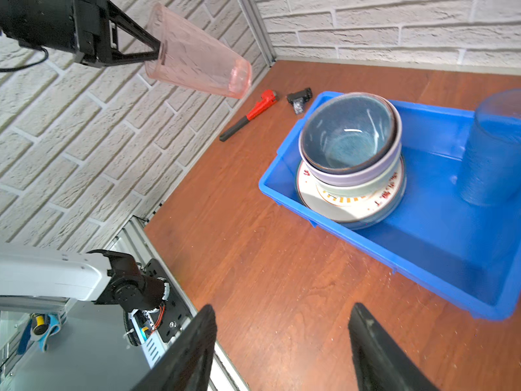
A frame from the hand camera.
Prompt: up or down, end-effector frame, gripper line to the bluish tumbler, how far
Response: up: 0.9 in

Prompt: How far would my fingertips travel in a straight line to get to the dark blue bowl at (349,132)?
Response: 13.9 in

Prompt: If we only count the gripper's forward direction, how far is the bluish tumbler from the fingertips?
Response: 6.4 in

Prompt: Horizontal alignment with the bluish tumbler requires moving which way, left or right?
Response: right

